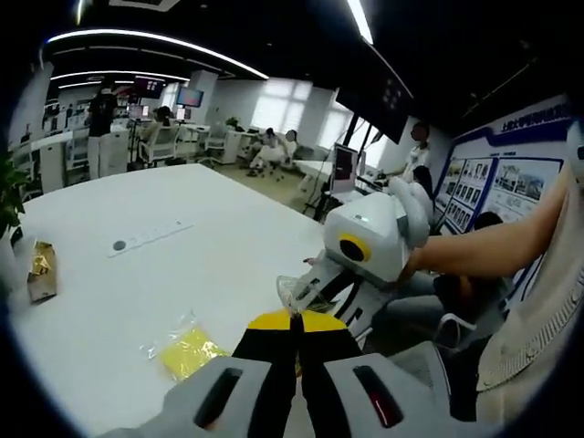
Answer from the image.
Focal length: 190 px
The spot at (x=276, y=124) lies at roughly 494 centimetres from the camera.
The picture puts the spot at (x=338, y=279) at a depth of 18 centimetres.
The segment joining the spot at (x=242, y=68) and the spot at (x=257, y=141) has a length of 281 centimetres.
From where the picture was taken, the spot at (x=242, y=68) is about 436 centimetres away.
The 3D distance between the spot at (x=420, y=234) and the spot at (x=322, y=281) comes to 10 centimetres.
